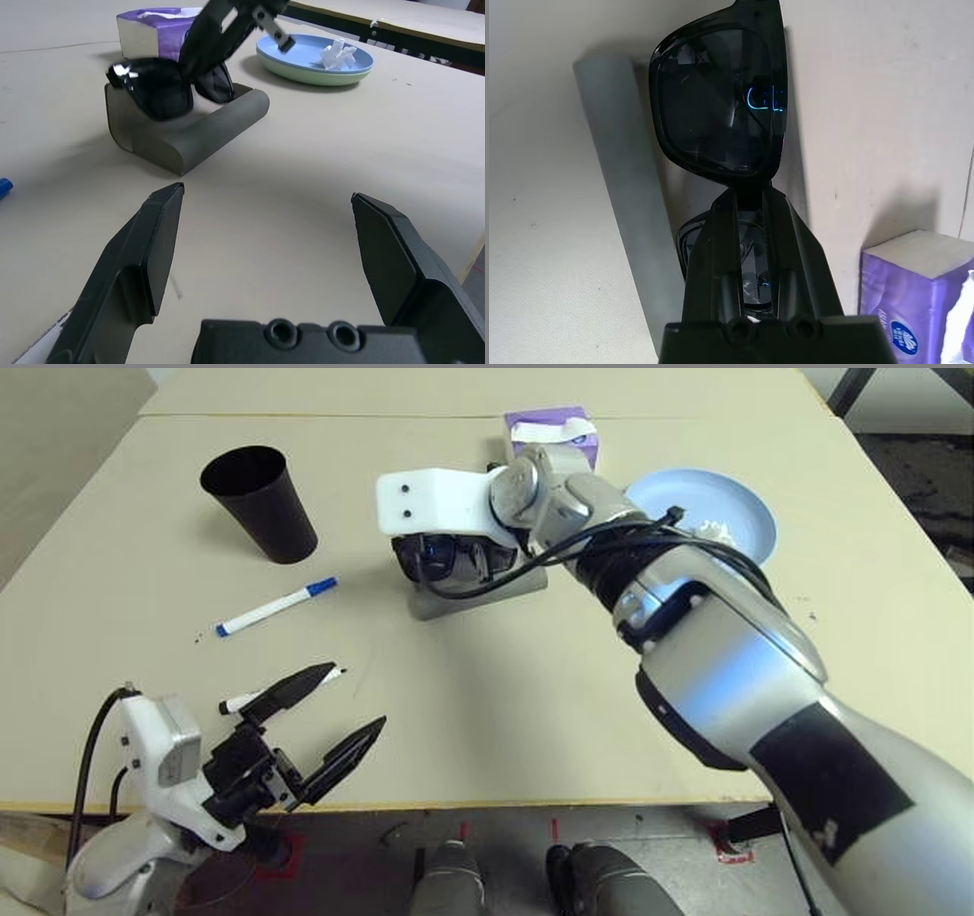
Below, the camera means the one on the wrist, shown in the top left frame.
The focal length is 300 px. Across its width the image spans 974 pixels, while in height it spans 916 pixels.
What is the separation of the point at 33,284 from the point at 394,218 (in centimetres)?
18.7

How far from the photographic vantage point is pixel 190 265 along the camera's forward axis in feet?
0.610

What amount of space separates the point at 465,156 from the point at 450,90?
235mm

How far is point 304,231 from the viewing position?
21.6 centimetres

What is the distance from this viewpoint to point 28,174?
236 mm

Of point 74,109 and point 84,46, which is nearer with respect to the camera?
point 74,109

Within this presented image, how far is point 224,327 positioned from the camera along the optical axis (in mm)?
60

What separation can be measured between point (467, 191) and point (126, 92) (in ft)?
1.034

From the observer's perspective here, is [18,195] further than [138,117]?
No

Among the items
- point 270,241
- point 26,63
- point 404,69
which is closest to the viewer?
point 270,241

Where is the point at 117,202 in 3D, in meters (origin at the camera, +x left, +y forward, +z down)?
(0.092, 0.222, 0.015)

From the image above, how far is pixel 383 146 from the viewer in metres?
0.326

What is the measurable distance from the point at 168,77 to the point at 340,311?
217mm

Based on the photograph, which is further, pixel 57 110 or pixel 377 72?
pixel 377 72

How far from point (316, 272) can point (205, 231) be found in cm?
7.9

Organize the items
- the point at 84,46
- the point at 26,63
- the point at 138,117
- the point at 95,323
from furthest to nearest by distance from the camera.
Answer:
the point at 84,46
the point at 26,63
the point at 138,117
the point at 95,323

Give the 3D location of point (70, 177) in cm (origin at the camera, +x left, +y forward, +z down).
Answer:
(13.7, 23.8, -0.4)

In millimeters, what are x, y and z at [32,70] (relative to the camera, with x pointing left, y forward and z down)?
(275, 390, -147)

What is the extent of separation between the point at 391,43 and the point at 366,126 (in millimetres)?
929

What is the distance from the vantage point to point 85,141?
27.7 centimetres

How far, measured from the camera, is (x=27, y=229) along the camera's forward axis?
7.69 inches

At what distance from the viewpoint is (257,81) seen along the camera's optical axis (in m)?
0.445

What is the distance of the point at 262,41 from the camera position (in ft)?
1.675
